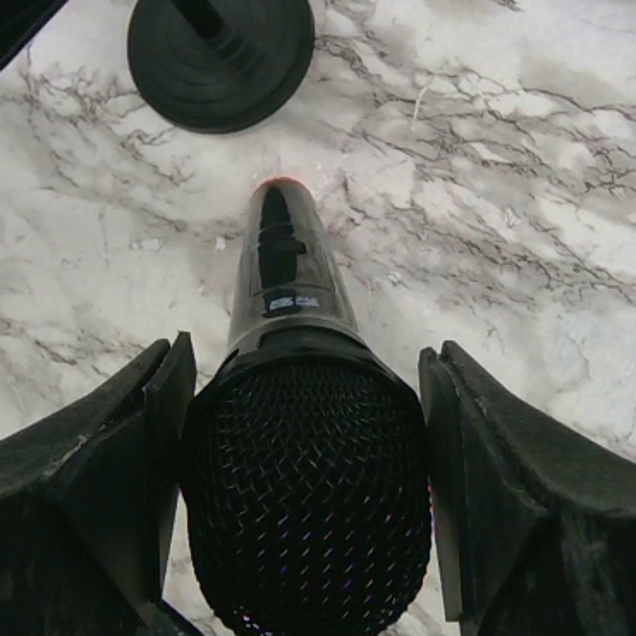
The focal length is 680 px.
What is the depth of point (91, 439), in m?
0.090
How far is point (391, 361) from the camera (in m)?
0.358
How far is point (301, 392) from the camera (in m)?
0.124
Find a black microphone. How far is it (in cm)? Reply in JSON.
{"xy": [306, 495], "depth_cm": 11.2}
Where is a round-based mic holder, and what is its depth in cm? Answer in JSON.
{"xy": [222, 31], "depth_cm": 37.9}
